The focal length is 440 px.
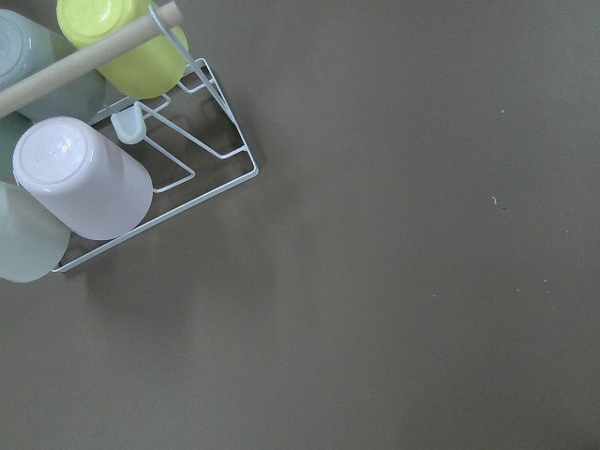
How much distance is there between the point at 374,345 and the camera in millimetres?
400

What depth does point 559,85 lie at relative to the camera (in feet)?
1.347

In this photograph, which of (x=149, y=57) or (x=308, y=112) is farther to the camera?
(x=308, y=112)

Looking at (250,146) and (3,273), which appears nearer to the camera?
(3,273)

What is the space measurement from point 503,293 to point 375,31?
281mm

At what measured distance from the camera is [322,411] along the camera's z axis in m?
0.398

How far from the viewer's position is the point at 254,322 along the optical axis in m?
0.413

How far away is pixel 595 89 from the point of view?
407mm

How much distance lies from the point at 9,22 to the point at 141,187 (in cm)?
13.7

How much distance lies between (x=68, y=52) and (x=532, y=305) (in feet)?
1.426

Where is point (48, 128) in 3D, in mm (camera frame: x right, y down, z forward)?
(-164, -64, 282)

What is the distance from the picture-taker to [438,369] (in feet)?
1.287

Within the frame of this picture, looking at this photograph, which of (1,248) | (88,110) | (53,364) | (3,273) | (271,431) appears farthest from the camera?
(53,364)

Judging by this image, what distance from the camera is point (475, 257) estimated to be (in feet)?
1.314

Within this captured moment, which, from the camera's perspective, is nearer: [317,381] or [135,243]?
[317,381]

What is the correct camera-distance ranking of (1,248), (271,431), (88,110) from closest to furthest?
(1,248), (88,110), (271,431)

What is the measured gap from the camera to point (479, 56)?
42.1cm

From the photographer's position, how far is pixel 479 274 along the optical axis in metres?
0.398

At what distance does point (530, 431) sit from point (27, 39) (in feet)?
1.635

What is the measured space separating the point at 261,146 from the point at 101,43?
0.187 meters

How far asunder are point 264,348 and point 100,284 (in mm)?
175

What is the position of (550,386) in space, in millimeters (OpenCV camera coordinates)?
(220, 140, 382)

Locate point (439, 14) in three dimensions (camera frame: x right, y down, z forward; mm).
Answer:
(137, -210, 430)
